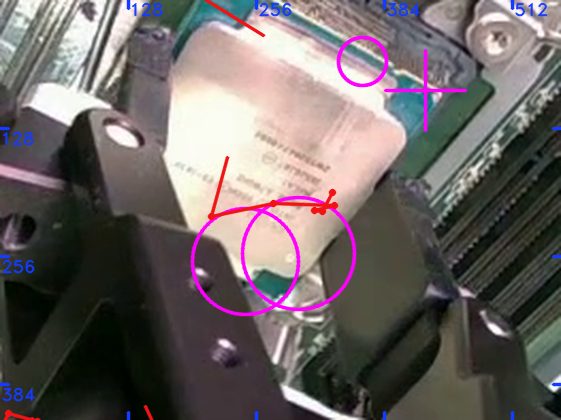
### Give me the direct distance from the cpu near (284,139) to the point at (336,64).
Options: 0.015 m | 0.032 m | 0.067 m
0.015 m

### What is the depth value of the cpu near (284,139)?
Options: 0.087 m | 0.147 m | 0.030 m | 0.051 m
0.147 m

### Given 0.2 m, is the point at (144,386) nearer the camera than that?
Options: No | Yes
Yes

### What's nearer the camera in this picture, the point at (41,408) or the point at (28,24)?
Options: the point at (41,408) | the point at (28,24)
the point at (41,408)

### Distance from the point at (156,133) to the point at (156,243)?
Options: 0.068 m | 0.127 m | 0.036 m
0.036 m

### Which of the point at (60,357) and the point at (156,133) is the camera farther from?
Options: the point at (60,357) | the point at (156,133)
the point at (156,133)

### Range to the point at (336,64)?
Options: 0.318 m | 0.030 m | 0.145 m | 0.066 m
0.145 m

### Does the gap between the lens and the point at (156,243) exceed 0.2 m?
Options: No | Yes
No

